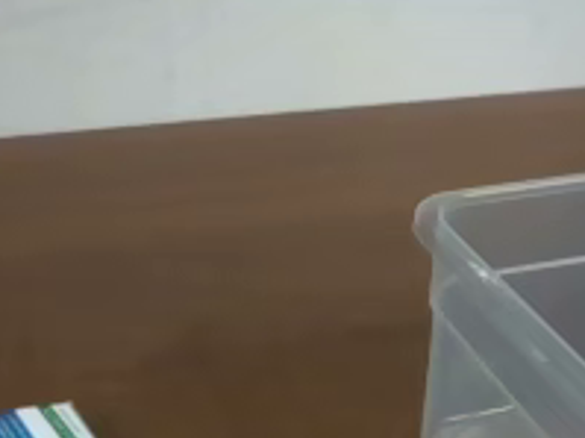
Input: Which one is less deep in the scene, the spot at pixel (257, 19) or the spot at pixel (80, 318)?
Output: the spot at pixel (80, 318)
Input: How far does the camera sit from the spot at pixel (545, 16)?
Output: 69.6 cm
Input: How far into the scene is the spot at pixel (292, 354), counting from the camera?
Output: 42.0 cm
Input: depth of the spot at pixel (527, 148)
Output: 63.0 cm
Input: Tell me the distance between the spot at pixel (257, 19) and the spot at pixel (545, 16).
Output: 20.9 cm
Input: From the spot at pixel (80, 318), how far is the spot at pixel (57, 210)?
Output: 10.9 cm
Input: Report the depth difference of the spot at pixel (260, 89) with respect to the spot at pixel (57, 210).
Output: 12.6 cm
